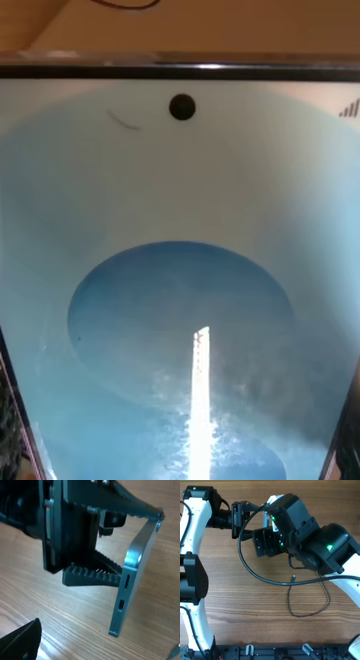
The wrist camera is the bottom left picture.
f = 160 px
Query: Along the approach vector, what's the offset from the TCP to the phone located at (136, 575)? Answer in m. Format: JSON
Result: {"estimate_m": 0.006}
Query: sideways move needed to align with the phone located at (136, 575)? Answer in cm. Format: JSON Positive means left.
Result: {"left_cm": -1.3}
